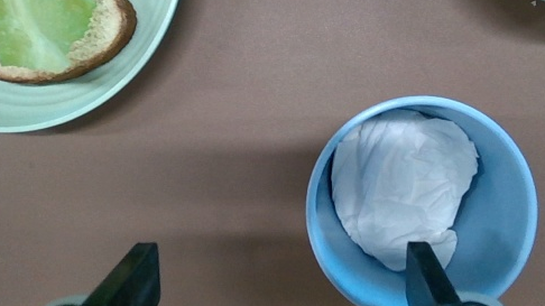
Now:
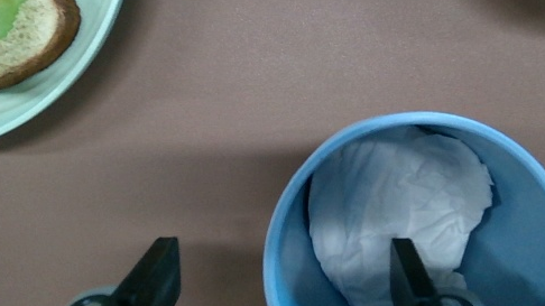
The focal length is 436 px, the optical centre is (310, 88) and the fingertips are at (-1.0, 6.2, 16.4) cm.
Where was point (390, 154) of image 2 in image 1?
[398, 134]
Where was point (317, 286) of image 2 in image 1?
[340, 238]
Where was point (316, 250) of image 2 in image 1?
[338, 210]
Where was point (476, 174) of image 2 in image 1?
[465, 149]
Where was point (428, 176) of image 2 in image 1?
[429, 152]
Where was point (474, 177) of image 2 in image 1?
[464, 152]
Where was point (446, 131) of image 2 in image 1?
[443, 115]
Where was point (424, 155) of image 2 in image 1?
[425, 135]
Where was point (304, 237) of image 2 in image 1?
[329, 202]
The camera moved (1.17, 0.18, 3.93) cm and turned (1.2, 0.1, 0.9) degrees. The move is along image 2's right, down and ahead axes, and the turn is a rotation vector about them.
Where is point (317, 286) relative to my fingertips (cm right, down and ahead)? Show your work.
Same point in image 1: (340, 238)
Lens distortion: small
Corrected for the turn = (340, 238) rotated by (-1.2, -0.1, -0.9) degrees = (342, 248)
Disparity in y = 248 − 286 = -38 px
Pixels from centre = 248 − 88 = 160 px
Depth = (focal length × move down − pixels from centre × move ahead) ÷ disparity = (436 × 0.18 − 160 × 3.93) ÷ (-38) = (78.48 − 628.8) ÷ (-38) = -550.32 ÷ (-38) = 14.5 cm
Right of the camera = (x − centre x) × depth ÷ focal length = (317 − 310) × 14.5 ÷ 436 = 0.2 cm
Down from the camera = (y − centre y) × depth ÷ focal length = (286 − 88) × 14.5 ÷ 436 = 6.6 cm
Offset = (right, down, depth) − fingertips = (0.2, 6.6, 14.5) − (-1.0, 6.2, 16.4) = (1.2, 0.4, -1.9) cm
Would closing now pinch that exact spot? yes
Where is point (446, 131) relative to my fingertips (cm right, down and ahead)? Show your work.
Same point in image 1: (443, 115)
Lens distortion: small
Corrected for the turn = (443, 115) rotated by (-1.2, -0.1, -0.9) degrees = (443, 122)
Disparity in y = 122 − 131 = -9 px, too small to triangulate
Estimated depth ≈ 15.6 cm
Right of the camera = (x − centre x) × depth ÷ focal length = (446 − 310) × 15.6 ÷ 436 = 4.9 cm
Down from the camera = (y − centre y) × depth ÷ focal length = (131 − 88) × 15.6 ÷ 436 = 1.5 cm
Offset = (right, down, depth) − fingertips = (4.9, 1.5, 15.6) − (-1.0, 6.2, 16.4) = (5.9, -4.7, -0.8) cm
Would closing now pinch that exact spot? no
